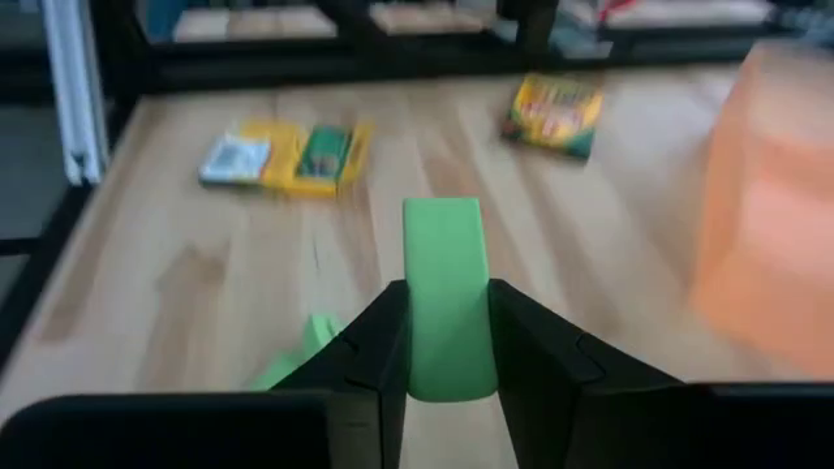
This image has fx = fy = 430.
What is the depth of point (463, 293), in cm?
10.1
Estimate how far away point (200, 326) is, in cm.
22.3
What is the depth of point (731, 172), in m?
0.30
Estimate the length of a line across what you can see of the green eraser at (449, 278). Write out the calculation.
Actual span ~ 5.1 cm
Edges: (446, 199), (454, 400)
Span in pixels = sqrt((454 - 446)**2 + (400 - 199)**2) = 201 px
